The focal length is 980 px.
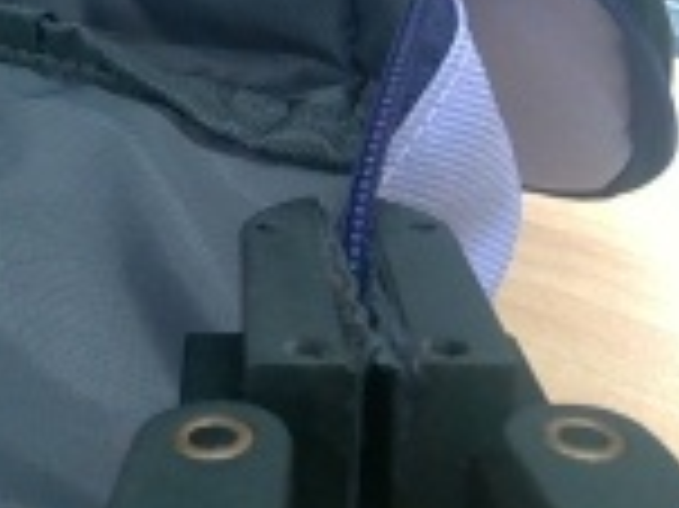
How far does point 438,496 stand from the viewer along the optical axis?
0.08 metres

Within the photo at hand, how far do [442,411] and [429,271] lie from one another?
18 millimetres

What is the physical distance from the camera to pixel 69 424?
0.359 feet

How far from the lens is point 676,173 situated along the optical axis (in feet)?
1.16

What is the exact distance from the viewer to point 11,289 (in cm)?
12.9

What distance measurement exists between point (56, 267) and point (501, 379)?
3.03 inches

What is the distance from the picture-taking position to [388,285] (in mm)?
92

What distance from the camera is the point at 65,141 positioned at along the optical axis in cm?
16.2

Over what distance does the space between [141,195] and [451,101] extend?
0.05 m

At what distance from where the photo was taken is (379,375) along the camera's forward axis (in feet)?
0.27

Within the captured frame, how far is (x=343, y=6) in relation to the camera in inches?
6.73

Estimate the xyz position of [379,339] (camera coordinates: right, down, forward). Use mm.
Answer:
(3, 7, 87)

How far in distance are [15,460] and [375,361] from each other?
45 millimetres

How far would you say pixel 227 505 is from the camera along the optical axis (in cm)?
6.5

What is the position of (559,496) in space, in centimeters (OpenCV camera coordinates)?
(1.5, 1.6, 6.7)

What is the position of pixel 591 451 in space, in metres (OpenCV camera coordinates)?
(0.018, 0.014, 0.073)
